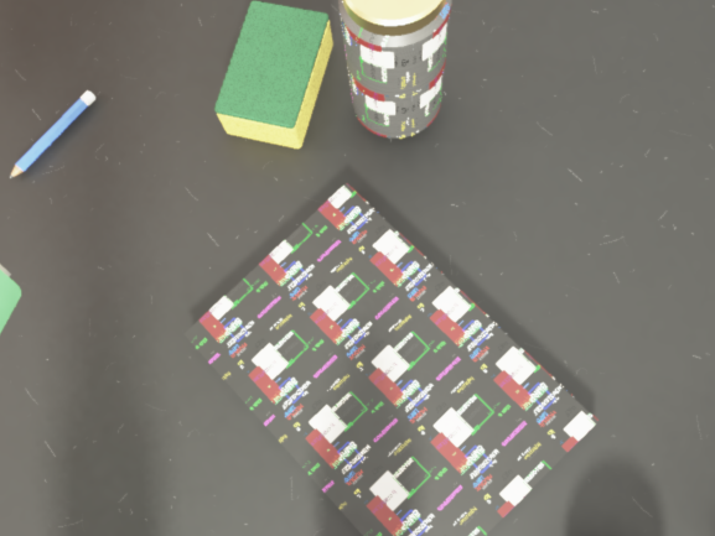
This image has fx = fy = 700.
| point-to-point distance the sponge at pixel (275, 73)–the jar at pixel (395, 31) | 0.143 metres |
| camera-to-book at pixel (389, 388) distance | 0.493 metres |
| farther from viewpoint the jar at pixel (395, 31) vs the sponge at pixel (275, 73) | The sponge |
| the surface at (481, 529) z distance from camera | 0.465 metres |
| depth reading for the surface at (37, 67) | 0.599 metres |
